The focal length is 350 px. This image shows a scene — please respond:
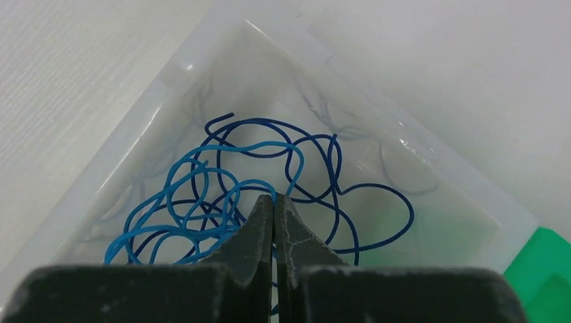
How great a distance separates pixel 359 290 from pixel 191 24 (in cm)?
17.4

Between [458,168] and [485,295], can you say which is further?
[458,168]

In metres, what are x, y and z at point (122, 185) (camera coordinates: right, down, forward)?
(-0.050, 0.007, 0.106)

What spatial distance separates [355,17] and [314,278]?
0.176m

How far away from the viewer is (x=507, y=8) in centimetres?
18.9

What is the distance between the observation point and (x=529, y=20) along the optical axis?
0.623ft

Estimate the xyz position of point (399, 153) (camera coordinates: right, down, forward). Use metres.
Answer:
(0.035, -0.003, 0.110)

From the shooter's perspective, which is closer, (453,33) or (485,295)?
(485,295)

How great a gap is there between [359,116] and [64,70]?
15.1 cm

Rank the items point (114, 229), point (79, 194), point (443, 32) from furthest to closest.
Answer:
point (443, 32), point (114, 229), point (79, 194)

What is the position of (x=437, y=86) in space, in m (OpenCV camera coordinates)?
(0.080, -0.040, 0.187)

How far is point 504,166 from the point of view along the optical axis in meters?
0.191

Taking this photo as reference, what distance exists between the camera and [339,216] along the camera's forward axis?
0.576 ft

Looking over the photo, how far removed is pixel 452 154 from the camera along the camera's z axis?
0.108m

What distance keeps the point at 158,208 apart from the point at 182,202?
1.1 cm

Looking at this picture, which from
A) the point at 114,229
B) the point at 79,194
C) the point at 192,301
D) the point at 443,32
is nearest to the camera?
the point at 192,301

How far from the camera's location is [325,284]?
1.29 inches

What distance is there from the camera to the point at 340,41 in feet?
0.598

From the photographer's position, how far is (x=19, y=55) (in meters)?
0.170

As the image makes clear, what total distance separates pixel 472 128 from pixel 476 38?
0.048m

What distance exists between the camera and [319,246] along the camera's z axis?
0.090 metres

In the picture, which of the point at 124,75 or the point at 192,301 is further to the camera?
the point at 124,75

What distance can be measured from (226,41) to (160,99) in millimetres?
26
